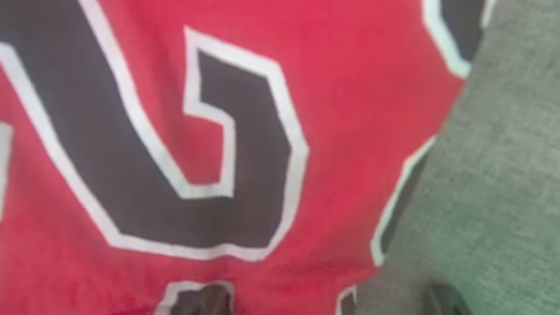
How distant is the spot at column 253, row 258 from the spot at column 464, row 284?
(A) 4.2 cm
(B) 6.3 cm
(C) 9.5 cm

A

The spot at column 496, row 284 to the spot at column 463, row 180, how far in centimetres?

2.1 cm

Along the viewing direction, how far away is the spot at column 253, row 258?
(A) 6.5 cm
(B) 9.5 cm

B

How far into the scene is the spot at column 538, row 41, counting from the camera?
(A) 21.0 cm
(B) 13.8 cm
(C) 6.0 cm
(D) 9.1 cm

D

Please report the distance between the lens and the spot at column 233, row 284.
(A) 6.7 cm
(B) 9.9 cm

B

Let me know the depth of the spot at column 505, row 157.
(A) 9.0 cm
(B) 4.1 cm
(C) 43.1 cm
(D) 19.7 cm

A

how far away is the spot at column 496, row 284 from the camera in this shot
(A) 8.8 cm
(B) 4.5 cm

A

